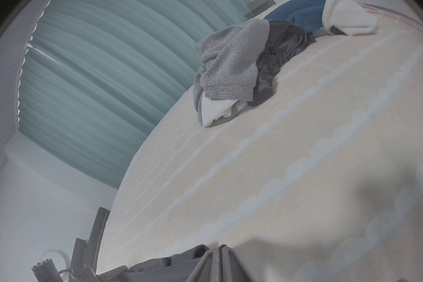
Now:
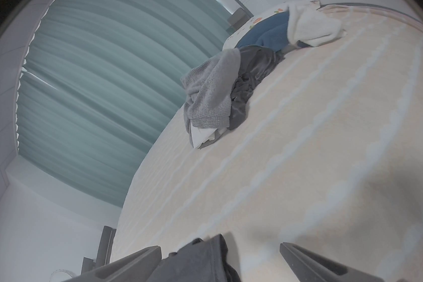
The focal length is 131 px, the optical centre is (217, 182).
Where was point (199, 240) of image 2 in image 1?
[202, 247]
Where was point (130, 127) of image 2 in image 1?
[134, 107]
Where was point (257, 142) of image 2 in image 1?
[293, 121]
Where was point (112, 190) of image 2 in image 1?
[111, 171]
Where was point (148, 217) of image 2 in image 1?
[141, 203]
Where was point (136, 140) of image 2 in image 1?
[138, 121]
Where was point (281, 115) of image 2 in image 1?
[324, 93]
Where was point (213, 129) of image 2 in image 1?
[231, 101]
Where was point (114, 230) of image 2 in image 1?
[108, 212]
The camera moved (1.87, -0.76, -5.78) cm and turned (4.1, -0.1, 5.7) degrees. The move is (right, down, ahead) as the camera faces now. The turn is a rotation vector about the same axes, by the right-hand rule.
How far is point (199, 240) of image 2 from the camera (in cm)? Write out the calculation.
Same point in image 1: (202, 247)
Lens distortion: too large to triangulate
Depth by eye ≈ 17.2 cm
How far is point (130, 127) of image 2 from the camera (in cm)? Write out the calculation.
Same point in image 1: (134, 107)
Lens distortion: too large to triangulate
Depth by eye ≈ 133.5 cm
